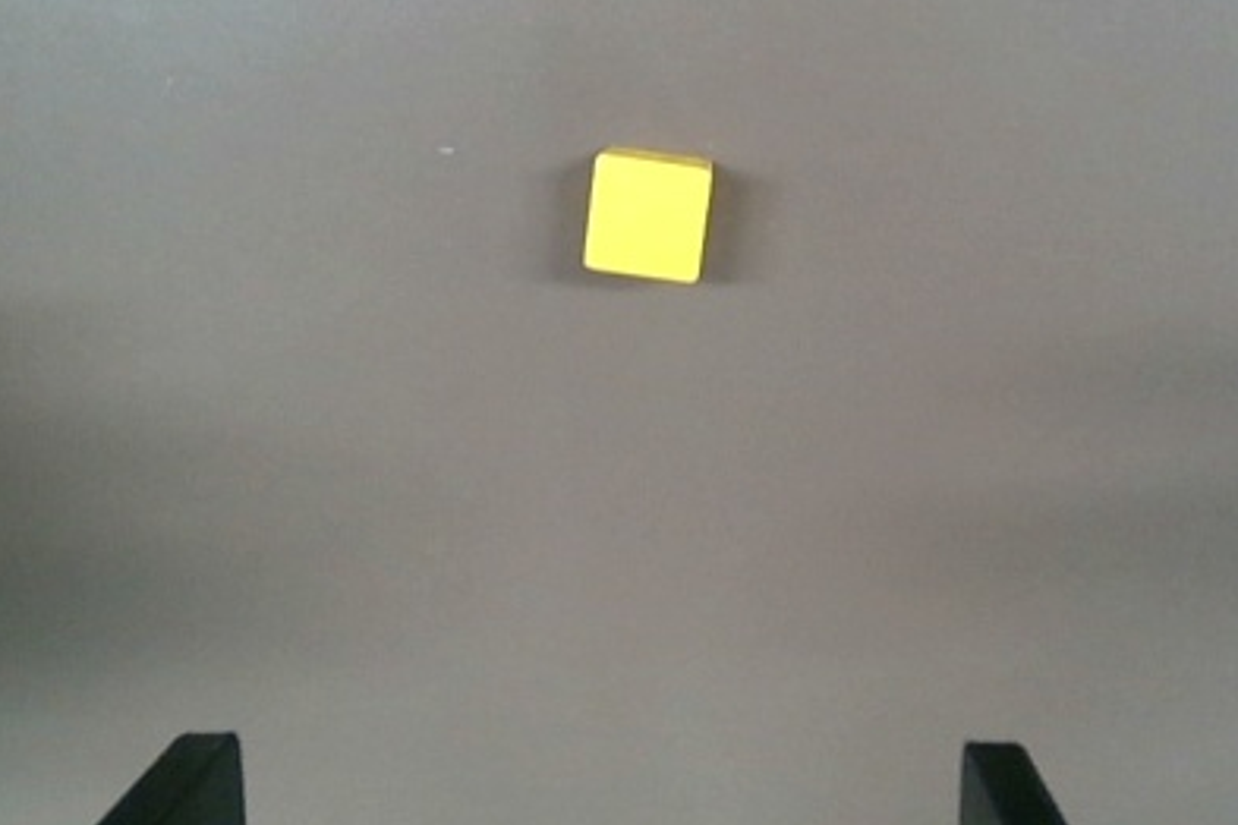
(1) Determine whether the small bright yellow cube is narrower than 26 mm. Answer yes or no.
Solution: No.
